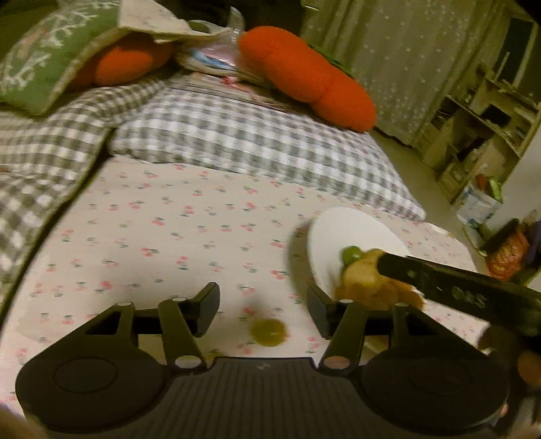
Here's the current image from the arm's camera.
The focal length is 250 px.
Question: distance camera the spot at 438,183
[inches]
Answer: 65.7

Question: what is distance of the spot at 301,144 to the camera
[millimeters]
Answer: 392

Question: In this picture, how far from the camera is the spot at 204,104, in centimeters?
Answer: 37.7

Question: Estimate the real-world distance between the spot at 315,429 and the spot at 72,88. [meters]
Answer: 0.556

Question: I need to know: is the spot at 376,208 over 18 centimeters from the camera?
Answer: yes

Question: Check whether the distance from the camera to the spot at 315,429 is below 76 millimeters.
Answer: yes

